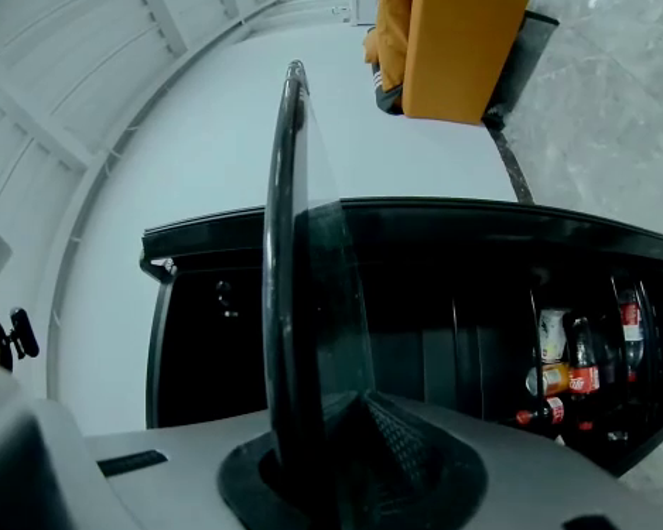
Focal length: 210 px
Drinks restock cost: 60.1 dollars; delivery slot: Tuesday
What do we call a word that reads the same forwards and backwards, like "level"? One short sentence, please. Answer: It is called a palindrome.
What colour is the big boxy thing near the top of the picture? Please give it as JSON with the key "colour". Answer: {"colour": "orange"}
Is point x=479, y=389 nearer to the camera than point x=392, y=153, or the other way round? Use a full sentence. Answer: When point x=392, y=153 and point x=479, y=389 are compared by distance to the camera, the closer is point x=479, y=389.
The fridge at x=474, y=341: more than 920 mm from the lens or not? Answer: no
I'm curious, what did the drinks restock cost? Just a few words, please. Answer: 60.1 dollars
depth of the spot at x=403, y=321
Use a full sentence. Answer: From the lens, the spot at x=403, y=321 is about 466 mm away.
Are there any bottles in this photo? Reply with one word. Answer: Yes
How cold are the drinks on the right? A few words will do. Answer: Can't tell from a photo.
